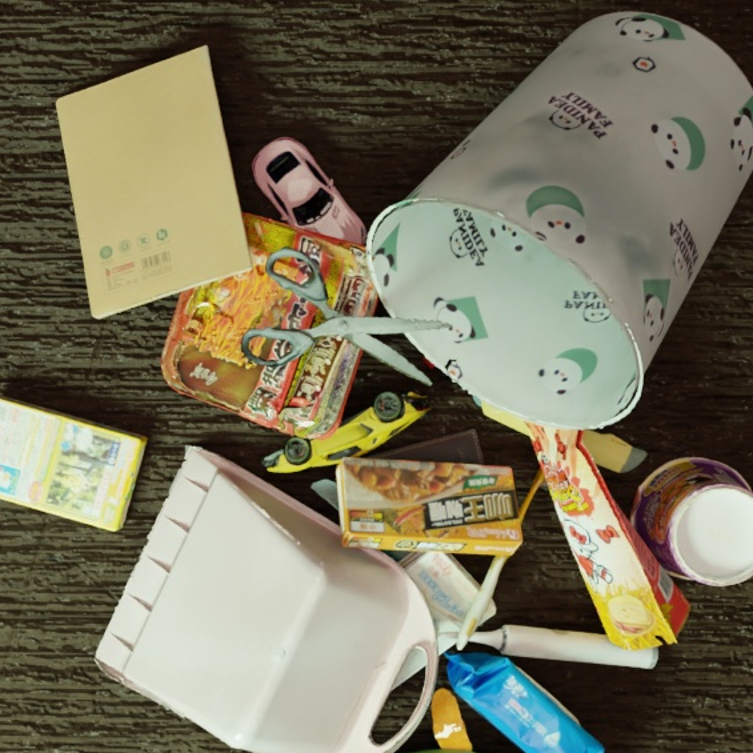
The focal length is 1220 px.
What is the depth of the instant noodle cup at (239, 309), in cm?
102.9
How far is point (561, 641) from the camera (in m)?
1.047
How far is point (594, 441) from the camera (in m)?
1.066
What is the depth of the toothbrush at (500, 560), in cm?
105.4
